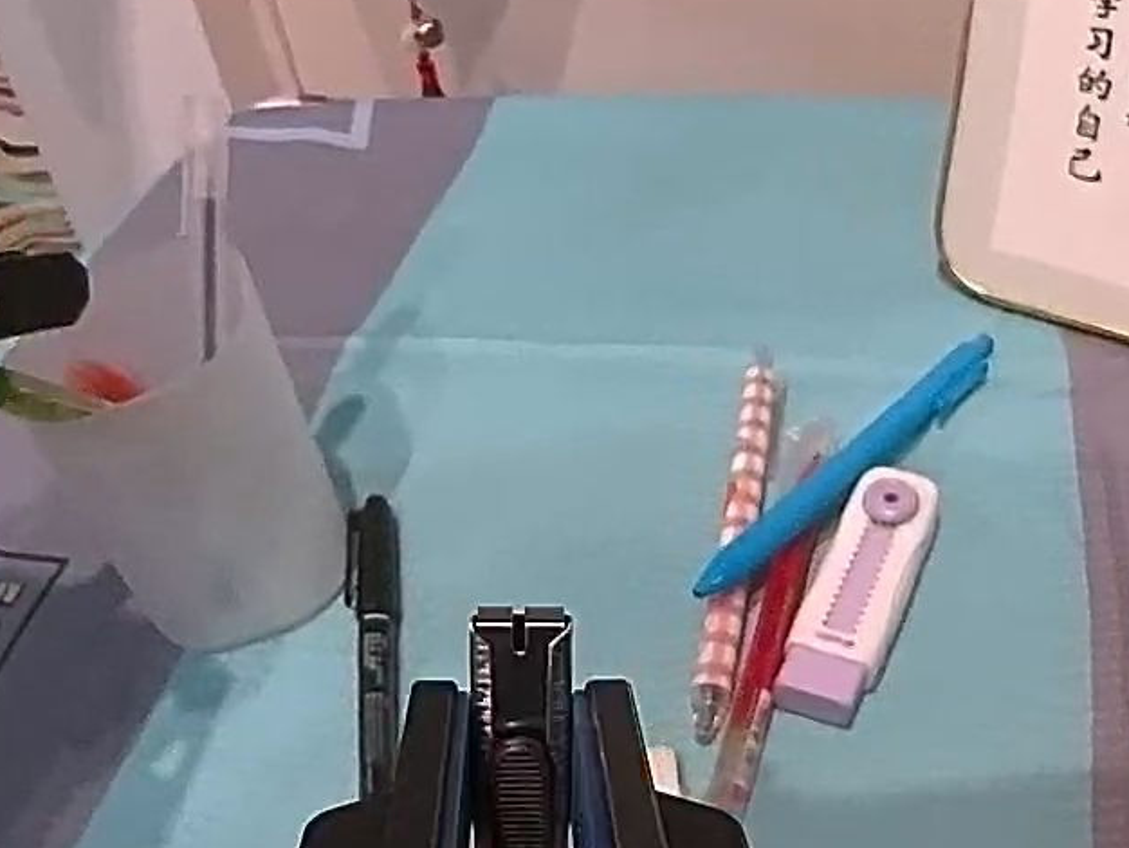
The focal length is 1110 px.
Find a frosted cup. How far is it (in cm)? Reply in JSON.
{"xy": [199, 484], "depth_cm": 27.2}
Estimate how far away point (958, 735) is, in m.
0.247
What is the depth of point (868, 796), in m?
0.241
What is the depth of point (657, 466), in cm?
33.2
